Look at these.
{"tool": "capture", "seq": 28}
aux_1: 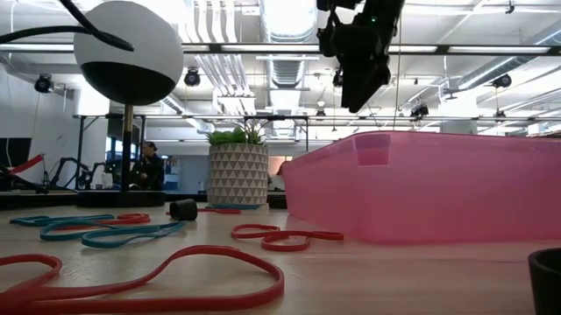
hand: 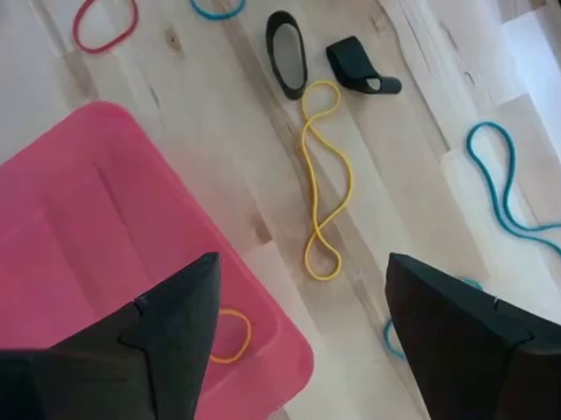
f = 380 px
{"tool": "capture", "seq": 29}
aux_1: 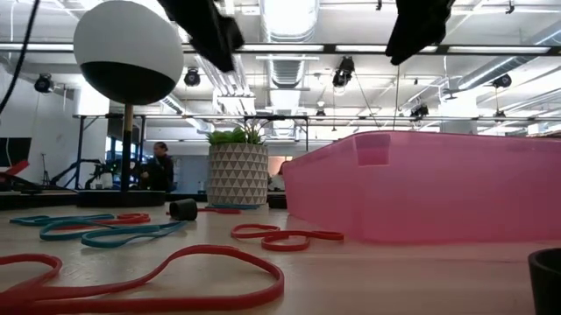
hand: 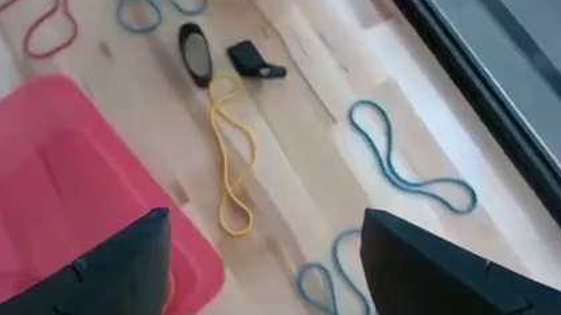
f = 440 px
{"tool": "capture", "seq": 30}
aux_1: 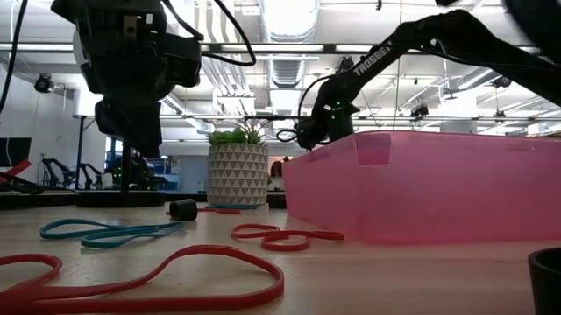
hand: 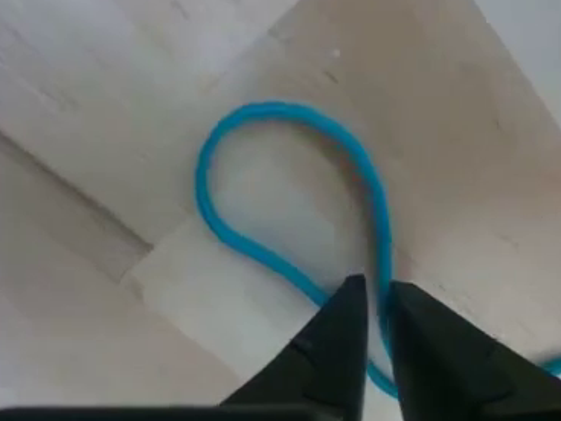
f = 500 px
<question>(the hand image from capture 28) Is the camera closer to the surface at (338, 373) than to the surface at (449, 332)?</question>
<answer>no</answer>
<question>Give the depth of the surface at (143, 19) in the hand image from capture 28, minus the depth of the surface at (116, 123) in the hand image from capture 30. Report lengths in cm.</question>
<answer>18.0 centimeters</answer>
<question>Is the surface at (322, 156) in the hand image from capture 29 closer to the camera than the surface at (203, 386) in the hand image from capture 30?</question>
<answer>no</answer>
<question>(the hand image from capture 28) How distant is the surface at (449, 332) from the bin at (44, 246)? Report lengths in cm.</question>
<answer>~25.9 centimeters</answer>
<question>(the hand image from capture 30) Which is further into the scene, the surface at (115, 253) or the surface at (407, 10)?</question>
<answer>the surface at (115, 253)</answer>
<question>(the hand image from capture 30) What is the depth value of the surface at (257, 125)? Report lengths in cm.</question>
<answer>~7.6 centimeters</answer>
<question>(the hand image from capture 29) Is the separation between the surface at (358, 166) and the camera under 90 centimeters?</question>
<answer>yes</answer>
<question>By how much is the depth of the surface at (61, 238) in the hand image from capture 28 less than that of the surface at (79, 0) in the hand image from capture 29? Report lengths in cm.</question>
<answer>12.3 centimeters</answer>
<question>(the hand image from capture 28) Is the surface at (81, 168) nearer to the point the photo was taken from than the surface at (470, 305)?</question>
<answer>no</answer>
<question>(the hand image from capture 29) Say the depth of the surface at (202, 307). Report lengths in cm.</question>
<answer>~30.8 centimeters</answer>
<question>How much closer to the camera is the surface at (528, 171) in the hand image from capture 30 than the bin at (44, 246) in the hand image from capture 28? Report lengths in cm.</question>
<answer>17.5 centimeters</answer>
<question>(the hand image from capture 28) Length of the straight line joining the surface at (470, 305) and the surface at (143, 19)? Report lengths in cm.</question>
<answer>~27.2 centimeters</answer>
